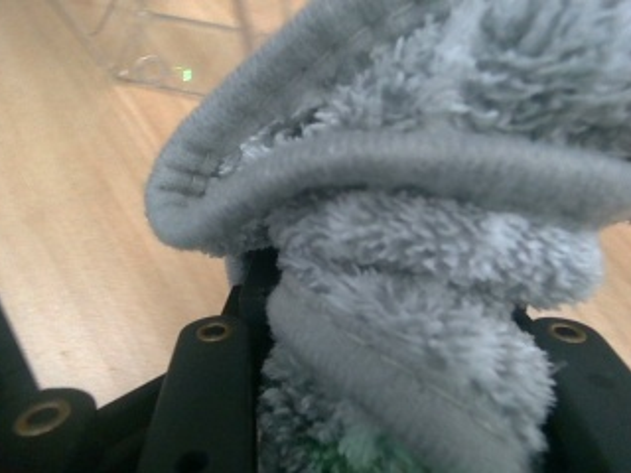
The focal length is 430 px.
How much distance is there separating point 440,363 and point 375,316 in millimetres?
11

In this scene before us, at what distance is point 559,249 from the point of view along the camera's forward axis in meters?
0.06

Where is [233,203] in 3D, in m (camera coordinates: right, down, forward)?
(-0.014, -0.006, 0.075)

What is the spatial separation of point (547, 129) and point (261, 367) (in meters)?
0.06

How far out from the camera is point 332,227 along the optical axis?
0.221ft

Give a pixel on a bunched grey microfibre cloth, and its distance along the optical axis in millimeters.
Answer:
(420, 227), 62 millimeters

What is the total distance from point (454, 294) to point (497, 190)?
0.02 metres

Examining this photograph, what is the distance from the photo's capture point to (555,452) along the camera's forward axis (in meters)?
0.06

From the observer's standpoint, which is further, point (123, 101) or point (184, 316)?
point (123, 101)

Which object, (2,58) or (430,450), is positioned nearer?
(430,450)

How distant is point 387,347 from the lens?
63 millimetres

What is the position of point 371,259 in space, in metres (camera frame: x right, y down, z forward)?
(0.008, 0.003, 0.064)

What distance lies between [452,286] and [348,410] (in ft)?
0.09

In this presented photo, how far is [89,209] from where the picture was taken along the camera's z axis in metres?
0.19

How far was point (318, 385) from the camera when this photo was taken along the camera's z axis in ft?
0.23

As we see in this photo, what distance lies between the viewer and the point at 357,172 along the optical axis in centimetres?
6.5

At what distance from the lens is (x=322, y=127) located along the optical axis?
0.07 meters
